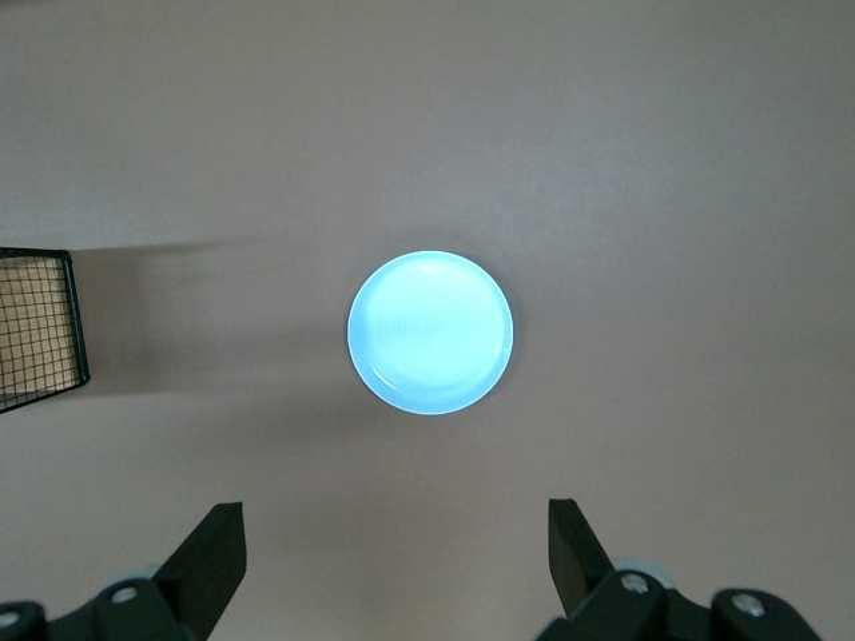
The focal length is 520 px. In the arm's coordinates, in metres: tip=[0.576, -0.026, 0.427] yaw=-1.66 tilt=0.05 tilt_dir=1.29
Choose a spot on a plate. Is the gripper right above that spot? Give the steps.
Plate: at (429, 323)
Spot straight below the gripper: (435, 334)
Offset right in the image: about -0.007 m
Offset up in the image: about 0.012 m
Image right, in the arm's axes = (cos(yaw), sin(yaw)) = (cos(-1.66), sin(-1.66)) = (-0.089, -0.996)
Image up, in the arm's axes = (-sin(yaw), cos(yaw)) = (0.996, -0.089)
Move = offset right * image right + offset up * image up = -0.007 * (-0.089, -0.996) + 0.012 * (0.996, -0.089) = (0.013, 0.006) m
Target = tip + move = (0.576, -0.026) + (0.013, 0.006) = (0.589, -0.020) m
Distance to move = sqrt(0.013^2 + 0.006^2) = 0.014 m
Lined up (within 0.02 m)? 0.014 < 0.02, so yes
